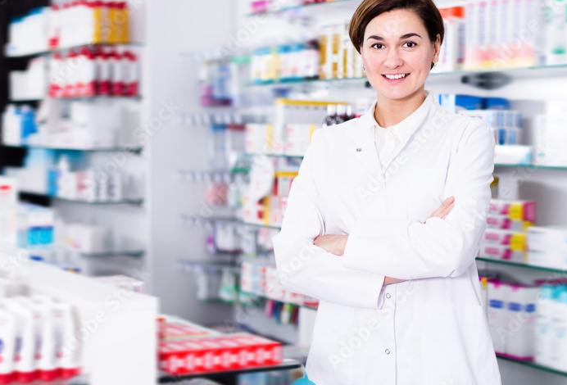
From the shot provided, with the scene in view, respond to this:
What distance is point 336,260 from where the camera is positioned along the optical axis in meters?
2.20

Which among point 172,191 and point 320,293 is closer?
point 320,293

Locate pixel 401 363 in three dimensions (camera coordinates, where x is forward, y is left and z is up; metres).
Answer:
(2.15, -0.28, -0.41)

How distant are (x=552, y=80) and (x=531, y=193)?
49cm

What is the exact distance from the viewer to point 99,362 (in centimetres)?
194

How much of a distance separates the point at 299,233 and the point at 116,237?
503 centimetres

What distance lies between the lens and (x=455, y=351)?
6.89ft

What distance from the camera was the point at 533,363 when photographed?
3481 mm

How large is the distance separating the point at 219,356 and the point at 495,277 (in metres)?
2.04

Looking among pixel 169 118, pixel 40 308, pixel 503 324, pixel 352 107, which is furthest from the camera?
pixel 169 118

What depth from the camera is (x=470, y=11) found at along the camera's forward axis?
148 inches

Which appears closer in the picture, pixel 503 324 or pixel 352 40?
pixel 352 40

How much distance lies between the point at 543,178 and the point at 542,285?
496 mm

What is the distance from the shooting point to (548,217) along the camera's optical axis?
377 cm

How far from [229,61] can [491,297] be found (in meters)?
3.32

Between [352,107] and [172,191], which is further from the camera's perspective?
[172,191]

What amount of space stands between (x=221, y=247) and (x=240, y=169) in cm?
62

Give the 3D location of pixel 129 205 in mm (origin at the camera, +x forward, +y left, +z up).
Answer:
(6983, 1191, -98)

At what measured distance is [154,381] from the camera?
1984 millimetres

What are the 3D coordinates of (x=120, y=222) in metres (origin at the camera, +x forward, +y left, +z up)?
(7.15, 1.29, -0.24)

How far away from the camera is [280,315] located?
572 centimetres

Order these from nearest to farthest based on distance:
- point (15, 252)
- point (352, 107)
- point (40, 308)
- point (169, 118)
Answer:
point (40, 308) → point (15, 252) → point (352, 107) → point (169, 118)

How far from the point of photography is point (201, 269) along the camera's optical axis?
6.37 metres
